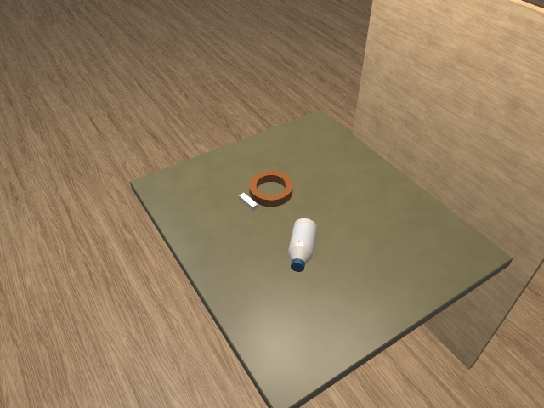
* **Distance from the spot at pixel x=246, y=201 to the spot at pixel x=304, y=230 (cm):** 19.6 cm
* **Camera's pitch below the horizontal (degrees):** 45°
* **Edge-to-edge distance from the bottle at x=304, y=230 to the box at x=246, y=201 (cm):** 12.0 cm
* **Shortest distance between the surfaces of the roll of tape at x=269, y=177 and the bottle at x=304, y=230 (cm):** 9.7 cm
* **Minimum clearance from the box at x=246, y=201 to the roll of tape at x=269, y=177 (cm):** 0.9 cm
